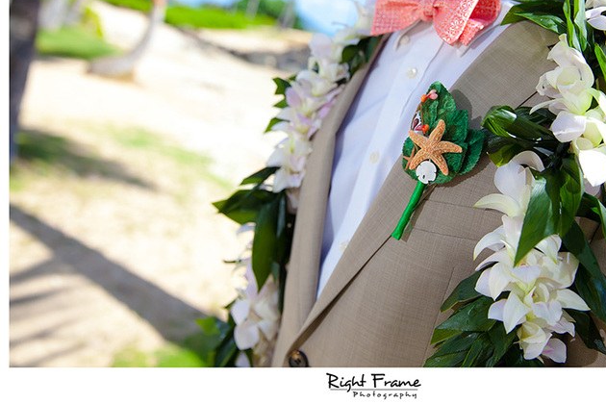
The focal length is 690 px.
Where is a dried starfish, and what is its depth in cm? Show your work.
Position in the image: (433, 148)
Endpoints: (408, 163), (458, 145)
Size in the image = sqrt((458 - 408)**2 + (163 - 145)**2) = 53 px
Actual size ~ 4.1 cm
Depth = focal length * actual size / size in the image = 690 * 4.1 / 53 = 53.4 cm
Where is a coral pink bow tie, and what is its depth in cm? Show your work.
Position in the image: (439, 8)
Endpoints: (375, 8), (499, 10)
Size in the image = sqrt((499 - 375)**2 + (10 - 8)**2) = 124 px
Actual size ~ 10.8 cm
Depth = focal length * actual size / size in the image = 690 * 10.8 / 124 = 60.1 cm
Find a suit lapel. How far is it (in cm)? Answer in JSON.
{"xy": [386, 209], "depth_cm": 55.4}
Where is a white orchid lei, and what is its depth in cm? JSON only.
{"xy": [519, 147], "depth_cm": 50.4}
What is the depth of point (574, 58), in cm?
48.5
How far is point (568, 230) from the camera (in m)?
0.468
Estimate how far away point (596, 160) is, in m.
0.460
